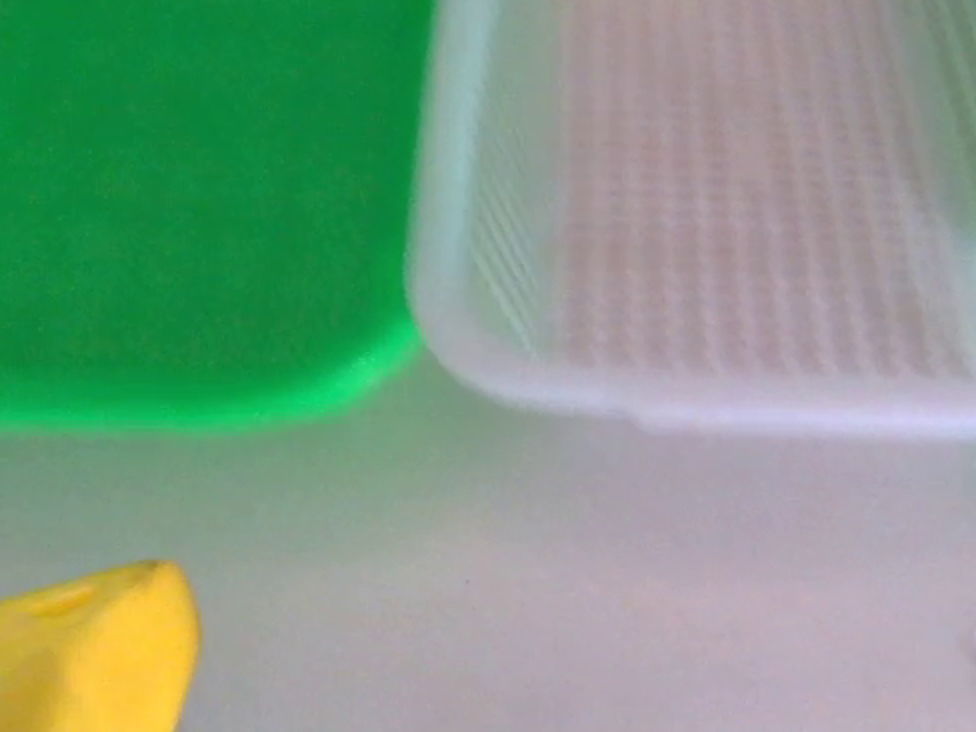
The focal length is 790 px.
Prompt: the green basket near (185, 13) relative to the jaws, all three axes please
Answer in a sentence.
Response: The fingertips will meet the green basket near (185, 13) after a gripper-frame move of 204 mm to the left, 35 mm up and 355 mm forward.

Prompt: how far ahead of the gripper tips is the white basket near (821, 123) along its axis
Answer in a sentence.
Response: The approach depth from the fingertips to the white basket near (821, 123) is about 317 mm.

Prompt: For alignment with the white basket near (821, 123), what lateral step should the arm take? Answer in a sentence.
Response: The lateral shift required before the jaws line up with the white basket near (821, 123) is 116 mm to the right.

